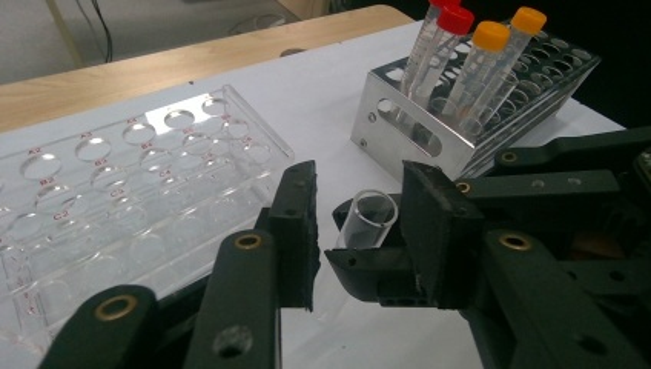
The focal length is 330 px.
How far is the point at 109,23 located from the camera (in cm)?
169.3

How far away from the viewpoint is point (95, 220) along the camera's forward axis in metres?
0.155

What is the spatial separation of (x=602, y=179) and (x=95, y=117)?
348 millimetres

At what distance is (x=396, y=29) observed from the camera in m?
0.481

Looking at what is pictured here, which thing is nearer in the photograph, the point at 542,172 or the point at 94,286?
the point at 542,172

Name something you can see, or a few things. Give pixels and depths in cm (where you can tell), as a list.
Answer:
- clear rack (131, 168)
- metal rack (429, 116): 23.8 cm
- uncapped tube (367, 220): 12.7 cm

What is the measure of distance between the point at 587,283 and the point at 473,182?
2.28 inches

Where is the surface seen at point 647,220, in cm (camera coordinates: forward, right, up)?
(9.7, 9.4, -1.1)

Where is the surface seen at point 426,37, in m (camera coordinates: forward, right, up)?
(0.253, 0.077, 0.112)

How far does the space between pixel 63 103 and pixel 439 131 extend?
35.2 cm

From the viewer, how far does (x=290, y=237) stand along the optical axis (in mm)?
79

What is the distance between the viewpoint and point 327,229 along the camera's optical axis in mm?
250

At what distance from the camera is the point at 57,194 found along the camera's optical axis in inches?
6.27

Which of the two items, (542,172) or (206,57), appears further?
(206,57)

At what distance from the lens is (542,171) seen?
122 mm

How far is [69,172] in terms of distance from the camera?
16.8cm

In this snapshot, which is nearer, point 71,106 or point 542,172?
point 542,172

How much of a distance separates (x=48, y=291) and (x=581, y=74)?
444 millimetres
